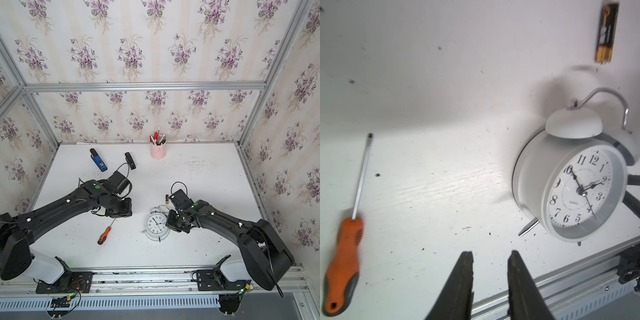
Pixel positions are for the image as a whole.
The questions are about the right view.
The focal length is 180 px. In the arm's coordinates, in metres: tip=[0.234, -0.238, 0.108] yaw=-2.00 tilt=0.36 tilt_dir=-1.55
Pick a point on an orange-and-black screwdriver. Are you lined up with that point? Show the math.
Orange-and-black screwdriver: at (344, 260)
Going straight down, the gripper lands at: (459, 179)
Error right in the image ≈ -0.106 m
Error up in the image ≈ -0.050 m
Image right, in the arm's axes = (cos(yaw), sin(yaw)) = (cos(-2.00), sin(-2.00)) = (-0.416, -0.909)
Image up, in the arm's axes = (-sin(yaw), cos(yaw)) = (0.909, -0.416)
Move = error right × image right + error up × image up = -0.106 × (-0.416, -0.909) + (-0.050) × (0.909, -0.416) = (-0.001, 0.117) m
New position = tip + move = (0.234, -0.238) + (-0.001, 0.117) = (0.233, -0.121) m
Distance to move = √((-0.001)² + 0.117²) = 0.117 m
Lined up (within 0.02 m)? 0.117 ≥ 0.02, so no
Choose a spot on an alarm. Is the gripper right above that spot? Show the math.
Alarm: at (571, 188)
Going straight down, the gripper lands at: (459, 179)
Error right in the image ≈ 0.118 m
Error up in the image ≈ -0.014 m
Image right, in the arm's axes = (cos(yaw), sin(yaw)) = (cos(-2.00), sin(-2.00)) = (-0.416, -0.909)
Image up, in the arm's axes = (-sin(yaw), cos(yaw)) = (0.909, -0.416)
Move = error right × image right + error up × image up = 0.118 × (-0.416, -0.909) + (-0.014) × (0.909, -0.416) = (-0.062, -0.101) m
New position = tip + move = (0.234, -0.238) + (-0.062, -0.101) = (0.172, -0.339) m
Distance to move = √((-0.062)² + (-0.101)²) = 0.119 m
Lined up (within 0.02 m)? 0.119 ≥ 0.02, so no
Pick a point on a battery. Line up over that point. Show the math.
Battery: at (605, 33)
Going straight down, the gripper lands at: (459, 179)
Error right in the image ≈ 0.157 m
Error up in the image ≈ 0.133 m
Image right, in the arm's axes = (cos(yaw), sin(yaw)) = (cos(-2.00), sin(-2.00)) = (-0.416, -0.909)
Image up, in the arm's axes = (-sin(yaw), cos(yaw)) = (0.909, -0.416)
Move = error right × image right + error up × image up = 0.157 × (-0.416, -0.909) + 0.133 × (0.909, -0.416) = (0.056, -0.198) m
New position = tip + move = (0.234, -0.238) + (0.056, -0.198) = (0.290, -0.436) m
Distance to move = √(0.056² + (-0.198)²) = 0.206 m
Lined up before the move (within 0.02 m)? 0.206 ≥ 0.02, so no
